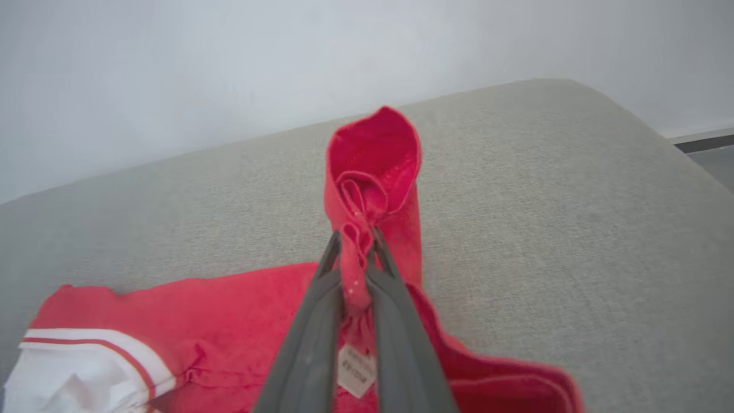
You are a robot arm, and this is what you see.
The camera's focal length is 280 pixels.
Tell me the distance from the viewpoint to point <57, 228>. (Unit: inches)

13.4

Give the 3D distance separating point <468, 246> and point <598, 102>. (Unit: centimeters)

26.7

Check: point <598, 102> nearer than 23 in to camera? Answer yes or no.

yes

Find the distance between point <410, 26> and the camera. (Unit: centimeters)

42.9

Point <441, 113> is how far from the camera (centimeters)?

34.0

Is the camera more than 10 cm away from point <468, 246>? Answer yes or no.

yes

